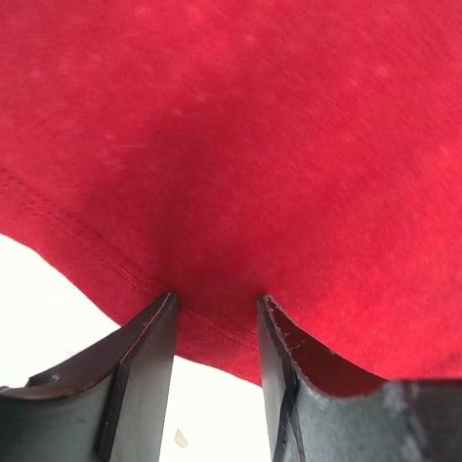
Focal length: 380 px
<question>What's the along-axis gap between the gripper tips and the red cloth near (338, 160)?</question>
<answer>approximately 2.4 centimetres</answer>
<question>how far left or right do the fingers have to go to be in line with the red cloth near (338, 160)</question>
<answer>right: 4.3 centimetres</answer>
